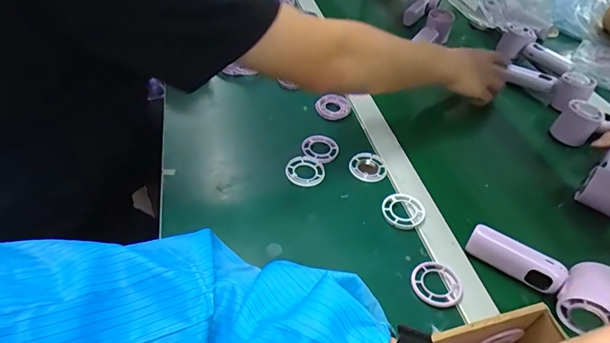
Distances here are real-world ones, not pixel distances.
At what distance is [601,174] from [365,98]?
352 mm

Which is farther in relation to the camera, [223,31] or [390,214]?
[390,214]

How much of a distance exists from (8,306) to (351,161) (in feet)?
1.435

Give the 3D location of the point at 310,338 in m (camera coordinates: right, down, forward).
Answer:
(0.003, 0.098, 0.234)

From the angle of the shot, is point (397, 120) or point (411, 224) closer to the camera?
point (411, 224)

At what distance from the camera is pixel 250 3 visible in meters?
0.422

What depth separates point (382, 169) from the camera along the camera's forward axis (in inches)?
22.39

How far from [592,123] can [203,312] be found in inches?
26.41

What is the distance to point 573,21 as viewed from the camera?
99.5 cm

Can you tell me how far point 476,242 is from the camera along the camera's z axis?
463 mm

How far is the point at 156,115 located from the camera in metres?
0.591

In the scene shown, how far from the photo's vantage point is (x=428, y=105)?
793mm

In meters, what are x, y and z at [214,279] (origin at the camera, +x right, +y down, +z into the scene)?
(-0.063, 0.076, 0.281)

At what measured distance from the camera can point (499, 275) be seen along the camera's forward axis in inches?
18.11

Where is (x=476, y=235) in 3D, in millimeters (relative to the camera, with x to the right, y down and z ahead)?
(198, 74, 461)

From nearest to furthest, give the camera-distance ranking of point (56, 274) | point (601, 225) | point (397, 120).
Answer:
point (56, 274) < point (601, 225) < point (397, 120)

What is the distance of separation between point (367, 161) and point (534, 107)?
17.42 inches

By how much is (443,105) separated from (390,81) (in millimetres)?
282

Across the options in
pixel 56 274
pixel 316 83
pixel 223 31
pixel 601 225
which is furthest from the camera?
pixel 601 225

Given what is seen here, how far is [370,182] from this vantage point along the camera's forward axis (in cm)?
55.1

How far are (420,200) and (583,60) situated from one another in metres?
0.604

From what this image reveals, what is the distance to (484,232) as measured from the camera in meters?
0.460

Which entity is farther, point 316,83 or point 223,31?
point 316,83
